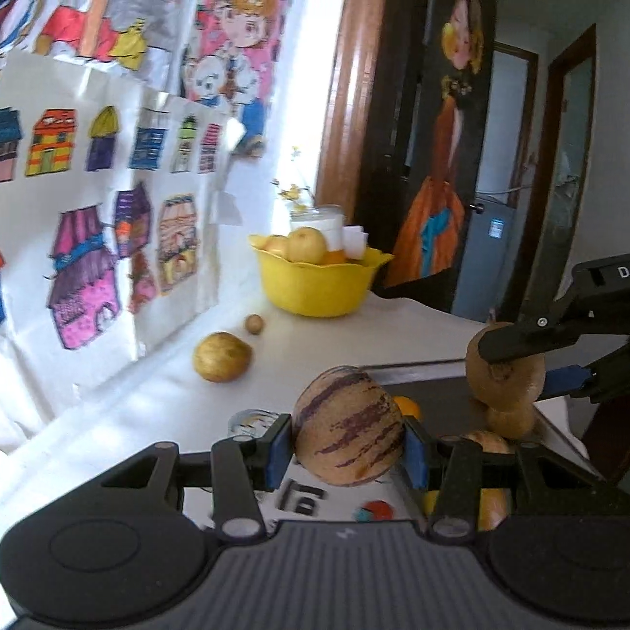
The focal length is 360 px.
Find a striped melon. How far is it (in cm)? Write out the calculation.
Location: (347, 423)
Endpoints: (303, 391), (388, 469)
Span in the image = sqrt((388 - 303)^2 + (469 - 391)^2) = 115 px
True span ≈ 4.3 cm
Distance from the camera = focal length * true span / span in the image = 360 * 4.3 / 115 = 13.5 cm
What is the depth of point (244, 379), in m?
0.369
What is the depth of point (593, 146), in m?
1.166
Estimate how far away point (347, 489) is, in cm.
25.8
